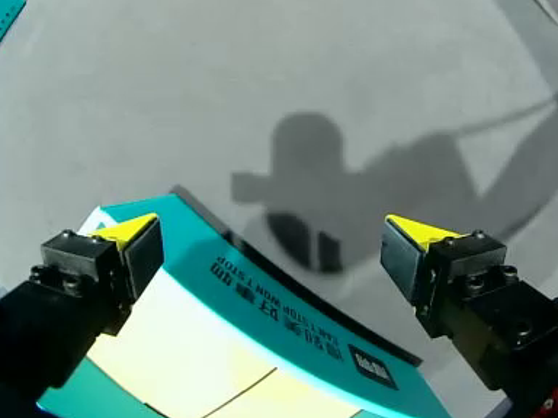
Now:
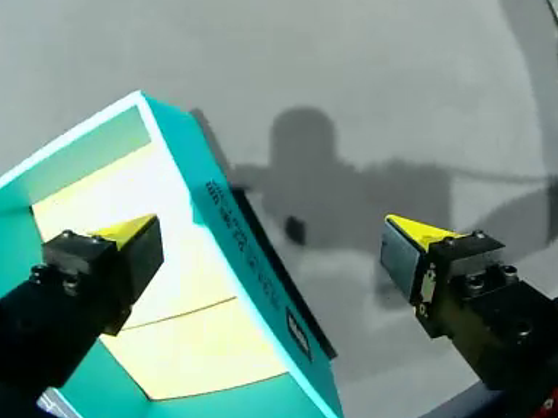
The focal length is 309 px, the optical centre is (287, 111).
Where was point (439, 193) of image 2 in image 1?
[451, 160]
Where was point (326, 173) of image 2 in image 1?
[333, 193]
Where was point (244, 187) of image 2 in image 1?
[258, 246]
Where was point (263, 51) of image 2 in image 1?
[220, 95]
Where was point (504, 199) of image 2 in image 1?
[523, 138]
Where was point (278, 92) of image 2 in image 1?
[251, 131]
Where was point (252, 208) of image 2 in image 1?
[274, 263]
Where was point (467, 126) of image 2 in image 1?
[457, 84]
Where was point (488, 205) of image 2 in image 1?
[504, 152]
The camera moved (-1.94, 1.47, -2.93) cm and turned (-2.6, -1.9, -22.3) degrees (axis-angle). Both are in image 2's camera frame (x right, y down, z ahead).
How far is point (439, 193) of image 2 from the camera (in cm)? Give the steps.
Same point in image 1: (451, 160)
Lens distortion: too large to triangulate
Estimated depth ≈ 33.5 cm
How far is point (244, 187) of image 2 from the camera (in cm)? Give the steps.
Same point in image 1: (258, 246)
Lens distortion: too large to triangulate
Estimated depth ≈ 33.1 cm
